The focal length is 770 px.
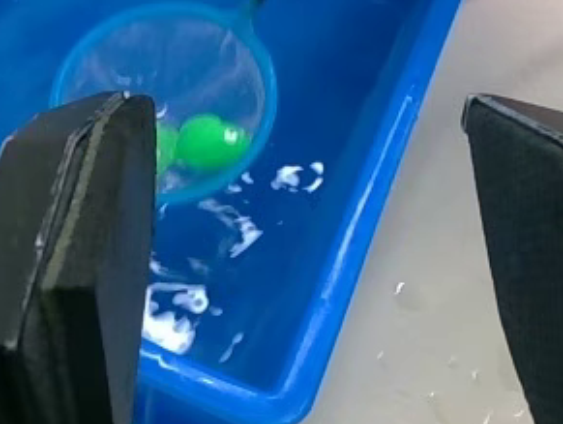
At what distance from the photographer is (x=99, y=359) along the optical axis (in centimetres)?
6.3

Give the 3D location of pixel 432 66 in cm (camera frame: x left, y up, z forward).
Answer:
(-4.8, 4.6, 24.2)

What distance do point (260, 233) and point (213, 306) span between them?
0.031 meters

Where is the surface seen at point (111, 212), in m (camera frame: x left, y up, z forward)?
(0.015, 0.000, 0.066)

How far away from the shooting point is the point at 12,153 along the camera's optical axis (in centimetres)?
7.0

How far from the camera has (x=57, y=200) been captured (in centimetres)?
6.4

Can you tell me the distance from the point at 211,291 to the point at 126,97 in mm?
170

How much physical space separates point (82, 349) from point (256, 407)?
12.2 centimetres

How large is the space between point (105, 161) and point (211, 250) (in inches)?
7.27

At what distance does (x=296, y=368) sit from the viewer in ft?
0.608

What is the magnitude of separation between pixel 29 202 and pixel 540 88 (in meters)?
0.330

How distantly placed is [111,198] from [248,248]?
191 mm

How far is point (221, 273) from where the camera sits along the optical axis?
252 mm

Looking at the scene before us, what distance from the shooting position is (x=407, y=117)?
0.752 feet

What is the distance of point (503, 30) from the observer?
0.376 meters

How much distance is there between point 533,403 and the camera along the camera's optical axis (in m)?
0.084

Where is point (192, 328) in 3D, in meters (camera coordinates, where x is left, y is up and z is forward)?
(0.028, -0.036, 0.242)

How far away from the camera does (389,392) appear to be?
265 millimetres
